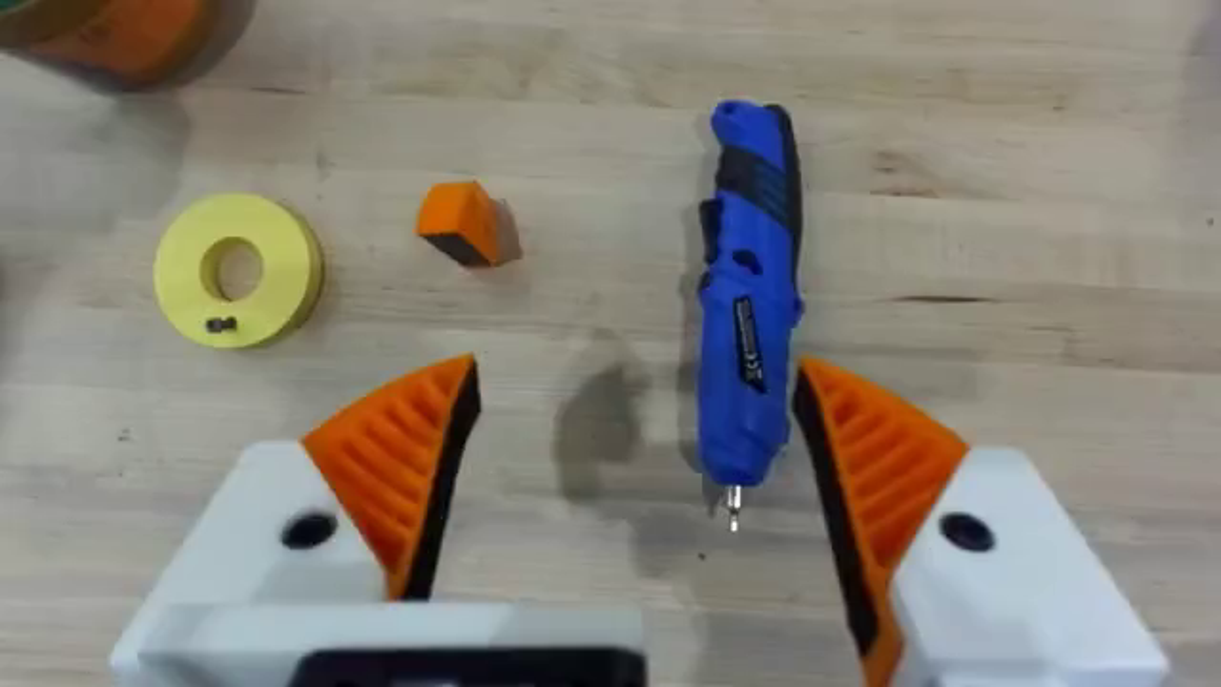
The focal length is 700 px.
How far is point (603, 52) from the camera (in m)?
0.410
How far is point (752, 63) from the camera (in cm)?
40.7
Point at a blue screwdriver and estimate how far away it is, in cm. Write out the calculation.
Position in the image: (752, 210)
Endpoints: (749, 485), (753, 104)
Span in pixels = sqrt((753 - 749)^2 + (485 - 104)^2) = 381 px
Real span ≈ 19.9 cm
Depth = focal length * real span / span in pixels = 700 * 19.9 / 381 = 36.6 cm
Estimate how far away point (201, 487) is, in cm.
39.4
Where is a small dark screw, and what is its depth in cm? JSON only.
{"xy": [222, 323], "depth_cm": 38.1}
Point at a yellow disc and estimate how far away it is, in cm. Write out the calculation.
Position in the image: (226, 220)
Endpoints: (155, 271), (321, 271)
Span in pixels = 321 - 155 = 166 px
Real span ≈ 9.2 cm
Depth = focal length * real span / span in pixels = 700 * 9.2 / 166 = 38.8 cm
